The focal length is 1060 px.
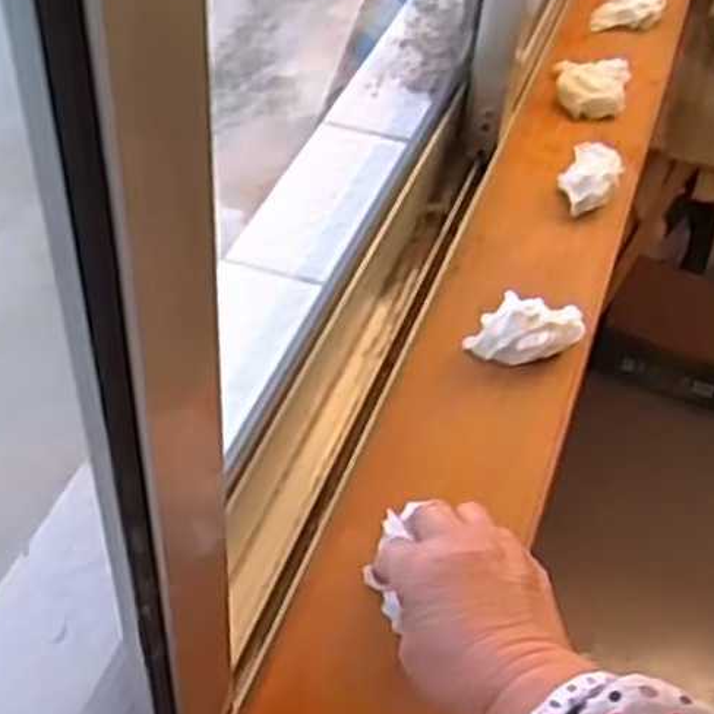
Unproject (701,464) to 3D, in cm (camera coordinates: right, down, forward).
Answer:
(61.1, 19.1, 184.4)

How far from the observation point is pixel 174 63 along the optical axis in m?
0.249

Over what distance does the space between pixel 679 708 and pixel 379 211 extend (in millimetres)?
415

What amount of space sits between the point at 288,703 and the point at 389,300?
0.320 metres

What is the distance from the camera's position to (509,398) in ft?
2.305

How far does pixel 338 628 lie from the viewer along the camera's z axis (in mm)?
564

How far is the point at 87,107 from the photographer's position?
0.736 ft

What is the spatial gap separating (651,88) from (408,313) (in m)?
0.409

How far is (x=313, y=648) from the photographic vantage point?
0.555 m

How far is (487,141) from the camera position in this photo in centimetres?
86.1

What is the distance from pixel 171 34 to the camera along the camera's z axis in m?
0.243

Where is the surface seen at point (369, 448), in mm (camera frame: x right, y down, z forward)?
(8, 56, 655)

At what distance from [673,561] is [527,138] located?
3.881ft

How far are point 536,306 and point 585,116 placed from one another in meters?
0.304

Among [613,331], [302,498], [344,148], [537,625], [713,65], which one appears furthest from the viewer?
[613,331]

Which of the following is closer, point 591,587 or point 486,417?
point 486,417

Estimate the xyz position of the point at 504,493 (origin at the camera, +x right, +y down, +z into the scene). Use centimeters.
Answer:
(9.0, 8.4, 64.6)

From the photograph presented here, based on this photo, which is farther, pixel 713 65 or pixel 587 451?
pixel 587 451

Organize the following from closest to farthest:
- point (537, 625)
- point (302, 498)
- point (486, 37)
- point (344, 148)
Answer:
1. point (537, 625)
2. point (302, 498)
3. point (486, 37)
4. point (344, 148)

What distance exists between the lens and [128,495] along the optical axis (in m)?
0.322

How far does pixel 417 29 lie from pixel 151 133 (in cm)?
87.1

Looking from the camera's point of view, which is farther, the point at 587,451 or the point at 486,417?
the point at 587,451

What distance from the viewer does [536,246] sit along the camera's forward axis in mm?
799
